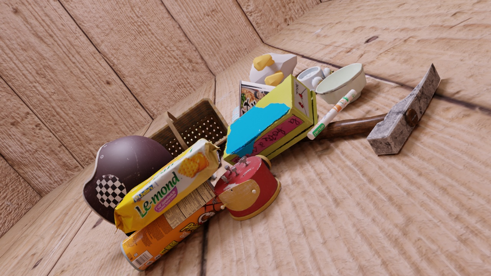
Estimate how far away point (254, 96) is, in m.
0.931
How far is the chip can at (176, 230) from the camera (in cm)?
72.7
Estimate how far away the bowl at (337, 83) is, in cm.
81.4
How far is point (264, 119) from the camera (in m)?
0.738
